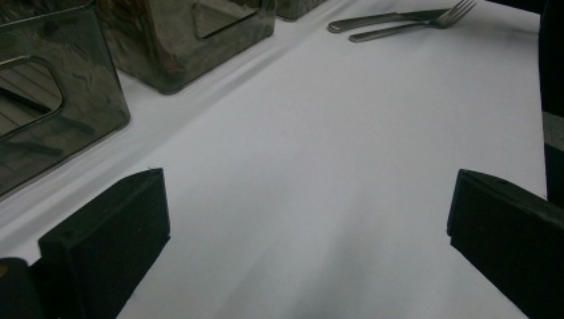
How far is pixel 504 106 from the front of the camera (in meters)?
0.261

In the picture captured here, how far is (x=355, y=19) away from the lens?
34.4 centimetres

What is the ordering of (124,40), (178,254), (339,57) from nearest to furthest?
(178,254) < (124,40) < (339,57)

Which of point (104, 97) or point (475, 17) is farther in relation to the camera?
point (475, 17)

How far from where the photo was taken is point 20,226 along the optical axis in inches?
5.64

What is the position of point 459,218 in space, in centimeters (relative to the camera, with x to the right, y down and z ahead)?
(5.1, 1.7, 8.3)

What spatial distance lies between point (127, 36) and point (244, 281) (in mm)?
183

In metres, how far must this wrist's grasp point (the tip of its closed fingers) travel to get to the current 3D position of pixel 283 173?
0.071

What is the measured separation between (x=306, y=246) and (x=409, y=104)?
0.543ft

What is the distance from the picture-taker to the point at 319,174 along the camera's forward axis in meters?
0.186

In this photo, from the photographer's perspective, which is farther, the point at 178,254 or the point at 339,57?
the point at 339,57

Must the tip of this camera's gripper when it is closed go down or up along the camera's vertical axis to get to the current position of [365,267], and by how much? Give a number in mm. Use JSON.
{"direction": "down", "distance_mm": 48}

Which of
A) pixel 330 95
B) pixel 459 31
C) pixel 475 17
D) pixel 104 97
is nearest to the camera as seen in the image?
pixel 104 97

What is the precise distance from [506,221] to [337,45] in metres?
0.273

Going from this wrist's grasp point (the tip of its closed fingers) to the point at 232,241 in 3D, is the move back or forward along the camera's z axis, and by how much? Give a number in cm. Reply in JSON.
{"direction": "forward", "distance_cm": 3.7}

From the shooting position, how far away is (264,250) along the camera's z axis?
14.9 centimetres

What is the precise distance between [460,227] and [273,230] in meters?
0.095

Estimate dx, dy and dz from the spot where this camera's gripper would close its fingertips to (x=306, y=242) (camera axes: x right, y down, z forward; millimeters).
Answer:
(3, 37, 41)

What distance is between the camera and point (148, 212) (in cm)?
7.6

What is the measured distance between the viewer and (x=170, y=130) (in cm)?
19.8

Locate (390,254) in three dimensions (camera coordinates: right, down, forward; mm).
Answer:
(58, 51, 154)

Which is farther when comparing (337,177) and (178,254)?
(337,177)

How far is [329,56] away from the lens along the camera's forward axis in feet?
0.948

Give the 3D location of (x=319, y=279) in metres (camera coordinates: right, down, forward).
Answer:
(0.019, 0.059, 0.142)

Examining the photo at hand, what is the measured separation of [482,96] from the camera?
10.60 inches

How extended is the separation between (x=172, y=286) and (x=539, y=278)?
0.132 m
